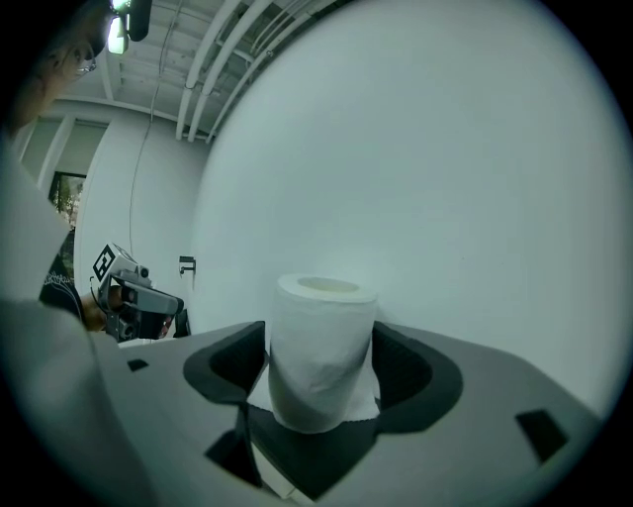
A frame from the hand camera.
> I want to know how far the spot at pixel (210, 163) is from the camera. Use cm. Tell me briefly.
The spot at pixel (210, 163) has a depth from the camera of 111.4cm.
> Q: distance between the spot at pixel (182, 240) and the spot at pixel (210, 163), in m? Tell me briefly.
The spot at pixel (182, 240) and the spot at pixel (210, 163) sit about 0.964m from each other.
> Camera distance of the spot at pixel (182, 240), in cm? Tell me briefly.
The z-distance from the camera to the spot at pixel (182, 240) is 142.3cm.
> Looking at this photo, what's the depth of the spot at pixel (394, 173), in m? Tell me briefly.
In this image, the depth of the spot at pixel (394, 173) is roughly 0.118m.
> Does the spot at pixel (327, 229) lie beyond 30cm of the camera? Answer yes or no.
No
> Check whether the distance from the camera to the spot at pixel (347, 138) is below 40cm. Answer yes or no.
Yes
